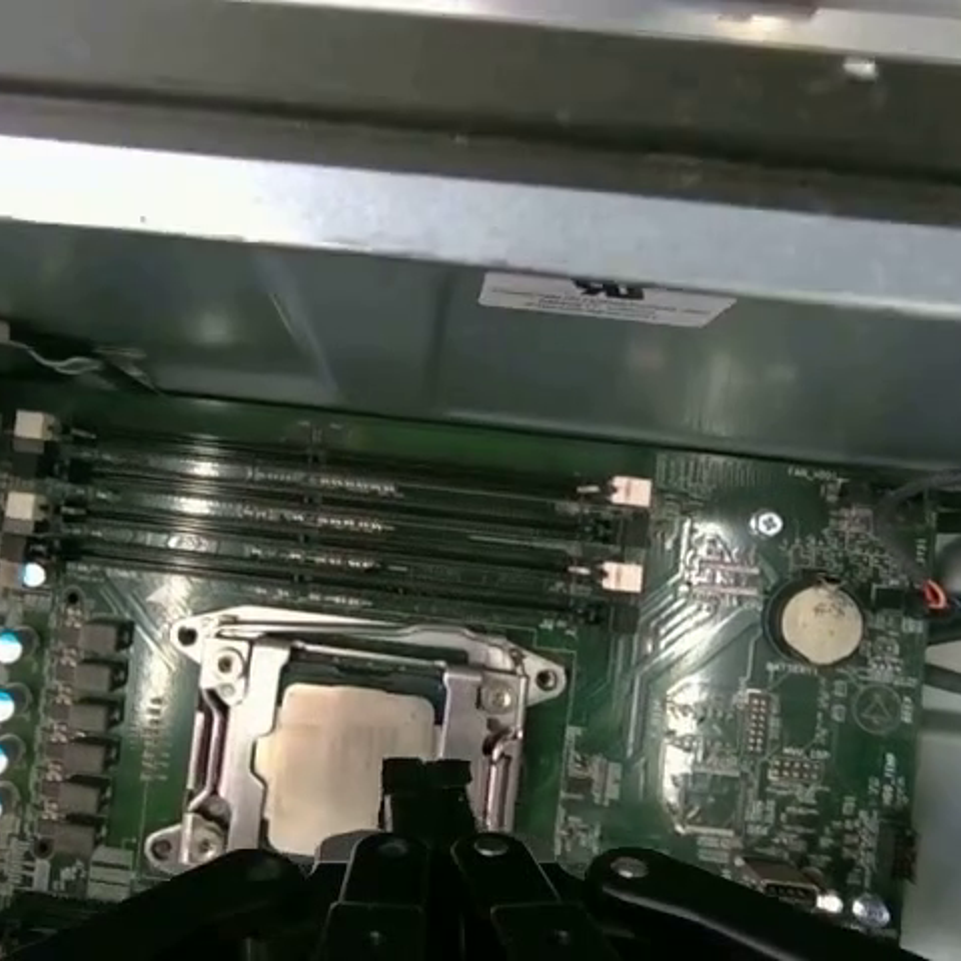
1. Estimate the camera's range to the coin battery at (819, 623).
19.7 centimeters
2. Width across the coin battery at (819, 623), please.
2.3 centimeters
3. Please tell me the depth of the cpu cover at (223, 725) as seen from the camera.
20.3 centimeters
